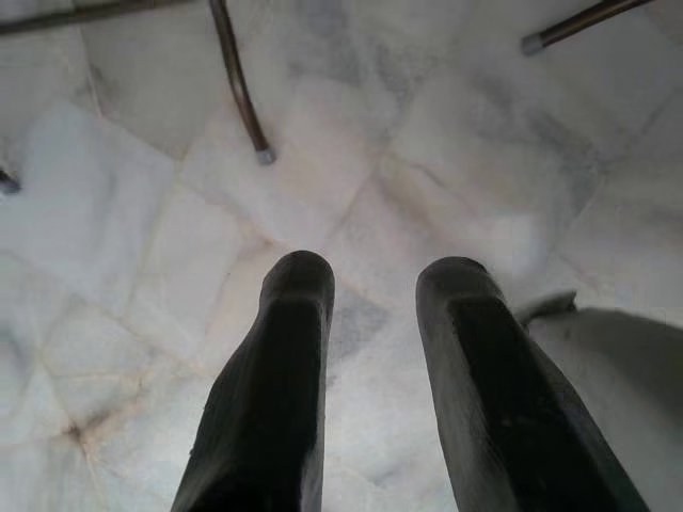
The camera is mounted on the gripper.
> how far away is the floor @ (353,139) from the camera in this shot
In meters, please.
The depth is 0.641 m.
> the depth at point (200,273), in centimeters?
Around 68.9 cm.
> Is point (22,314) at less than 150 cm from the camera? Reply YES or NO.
YES
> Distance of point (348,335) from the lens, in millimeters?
656 mm.
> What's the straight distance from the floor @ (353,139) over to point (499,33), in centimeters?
I get 24.3 cm.
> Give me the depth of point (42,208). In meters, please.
Close to 0.743 m.
